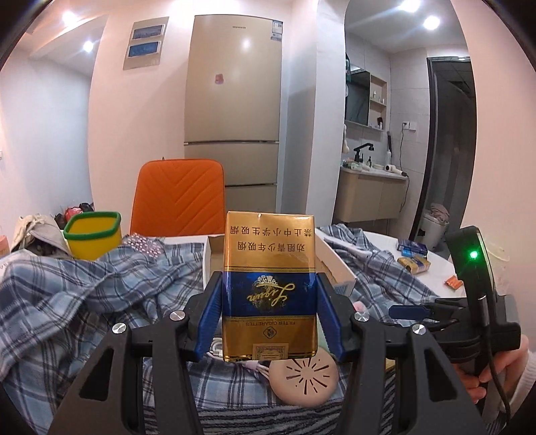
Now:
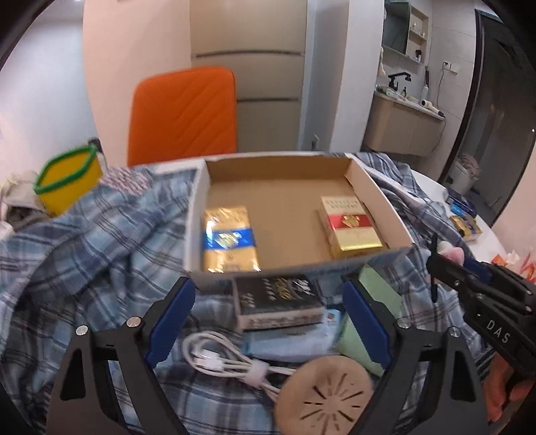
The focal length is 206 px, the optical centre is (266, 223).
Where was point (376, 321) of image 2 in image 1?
on the gripper
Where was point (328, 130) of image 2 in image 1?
[301, 209]
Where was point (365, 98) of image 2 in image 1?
[333, 176]
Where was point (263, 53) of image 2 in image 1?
[244, 143]
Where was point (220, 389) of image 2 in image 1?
[229, 375]
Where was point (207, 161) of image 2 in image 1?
[209, 237]
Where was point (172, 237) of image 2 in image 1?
[186, 287]
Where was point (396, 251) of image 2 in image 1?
[343, 284]
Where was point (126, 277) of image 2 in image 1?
[156, 307]
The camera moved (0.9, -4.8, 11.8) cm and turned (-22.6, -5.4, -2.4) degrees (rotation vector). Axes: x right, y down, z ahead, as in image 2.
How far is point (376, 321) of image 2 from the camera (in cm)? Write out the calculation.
In image 1: it moves with the camera, so can't triangulate
Depth ≈ 6.9 cm
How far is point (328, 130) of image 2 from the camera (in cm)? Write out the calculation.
In image 1: (301, 209)
Lens distortion: too large to triangulate
Depth ≈ 116.3 cm
